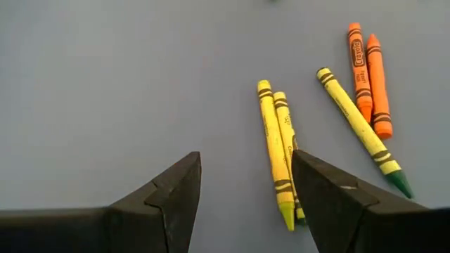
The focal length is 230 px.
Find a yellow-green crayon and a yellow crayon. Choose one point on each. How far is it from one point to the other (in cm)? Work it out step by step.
Yellow-green crayon: pixel (387, 162), depth ~ 12.7 cm
Yellow crayon: pixel (286, 127), depth ~ 13.6 cm
Gap across the image ~ 5.7 cm
Depth gap = 13.6 - 12.7 = 0.9 cm
Total distance = sqrt(gap across the image**2 + depth gap**2) = sqrt(5.7**2 + 0.9**2) = 5.8 cm
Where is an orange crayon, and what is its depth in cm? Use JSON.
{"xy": [363, 94], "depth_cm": 14.8}
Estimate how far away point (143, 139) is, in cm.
14.4
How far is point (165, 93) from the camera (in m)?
0.162
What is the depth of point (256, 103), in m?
0.155
